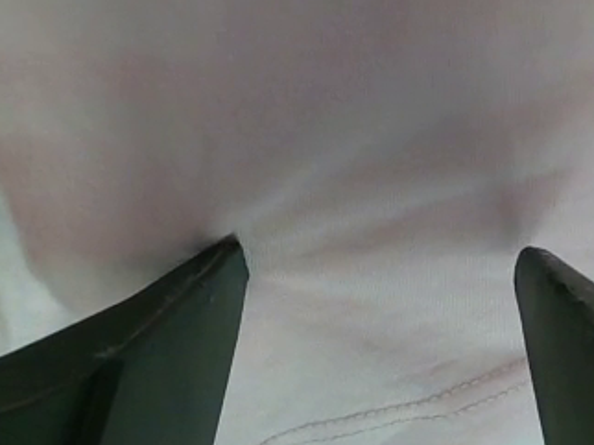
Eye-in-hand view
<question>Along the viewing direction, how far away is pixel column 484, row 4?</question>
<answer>Roughly 4.5 inches</answer>
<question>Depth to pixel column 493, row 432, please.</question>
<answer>Roughly 8.1 inches</answer>
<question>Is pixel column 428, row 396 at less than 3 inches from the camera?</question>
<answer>No</answer>
